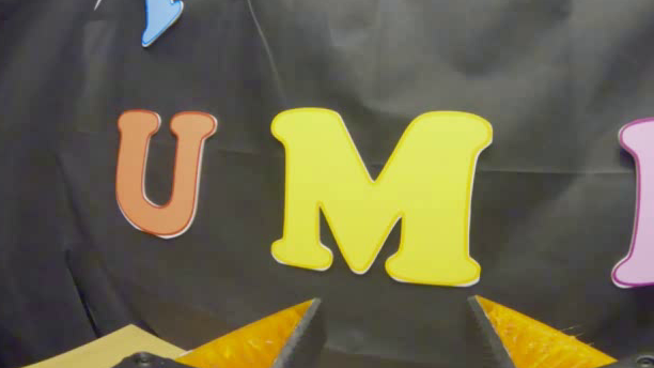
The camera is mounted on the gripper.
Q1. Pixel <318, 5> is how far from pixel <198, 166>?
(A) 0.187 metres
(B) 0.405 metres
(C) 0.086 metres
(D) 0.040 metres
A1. (B) 0.405 metres

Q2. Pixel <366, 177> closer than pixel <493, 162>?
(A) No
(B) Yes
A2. (A) No

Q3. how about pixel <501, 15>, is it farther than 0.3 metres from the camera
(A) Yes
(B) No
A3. (A) Yes

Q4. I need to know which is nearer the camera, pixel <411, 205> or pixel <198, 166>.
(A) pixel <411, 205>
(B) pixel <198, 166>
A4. (A) pixel <411, 205>

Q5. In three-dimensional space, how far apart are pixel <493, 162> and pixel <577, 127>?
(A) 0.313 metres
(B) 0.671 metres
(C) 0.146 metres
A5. (C) 0.146 metres

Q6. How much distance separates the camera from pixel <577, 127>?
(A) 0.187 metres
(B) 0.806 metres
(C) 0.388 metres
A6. (C) 0.388 metres

